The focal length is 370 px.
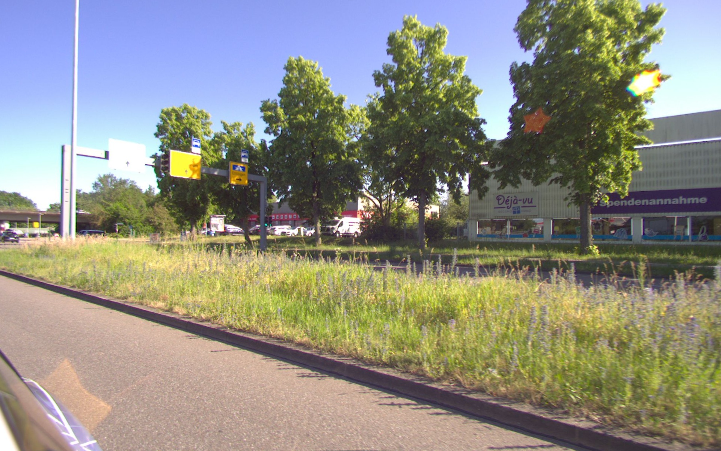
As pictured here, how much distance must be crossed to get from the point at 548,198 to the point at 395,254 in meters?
14.8

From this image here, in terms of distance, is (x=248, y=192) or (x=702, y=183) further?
(x=248, y=192)

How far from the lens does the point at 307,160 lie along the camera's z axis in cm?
3106

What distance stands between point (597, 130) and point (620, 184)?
3340mm

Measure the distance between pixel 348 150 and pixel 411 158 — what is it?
30.8ft

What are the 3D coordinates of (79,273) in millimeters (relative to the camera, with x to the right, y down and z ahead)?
(-7326, 1261, 9956)

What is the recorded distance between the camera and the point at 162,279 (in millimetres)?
7752

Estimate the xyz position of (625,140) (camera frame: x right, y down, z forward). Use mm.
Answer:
(14778, -4450, 20470)

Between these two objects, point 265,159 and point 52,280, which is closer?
point 52,280

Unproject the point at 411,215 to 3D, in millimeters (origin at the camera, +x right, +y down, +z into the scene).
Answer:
(6597, -1026, 44218)

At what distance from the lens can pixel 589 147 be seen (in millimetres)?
21816

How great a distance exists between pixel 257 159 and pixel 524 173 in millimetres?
23451

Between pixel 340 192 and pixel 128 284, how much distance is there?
22.0 meters

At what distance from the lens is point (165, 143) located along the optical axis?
42643 mm

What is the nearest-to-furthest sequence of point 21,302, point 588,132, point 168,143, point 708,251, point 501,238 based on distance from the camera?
point 21,302, point 588,132, point 708,251, point 501,238, point 168,143

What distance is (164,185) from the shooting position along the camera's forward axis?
42.2 meters

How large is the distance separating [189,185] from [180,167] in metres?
16.8

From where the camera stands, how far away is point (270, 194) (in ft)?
127

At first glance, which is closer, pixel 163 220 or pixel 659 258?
pixel 659 258

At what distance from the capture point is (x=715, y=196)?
2382 centimetres

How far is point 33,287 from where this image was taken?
32.0 ft

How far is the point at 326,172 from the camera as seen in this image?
30184 millimetres

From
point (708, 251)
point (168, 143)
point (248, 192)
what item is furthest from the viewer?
point (168, 143)
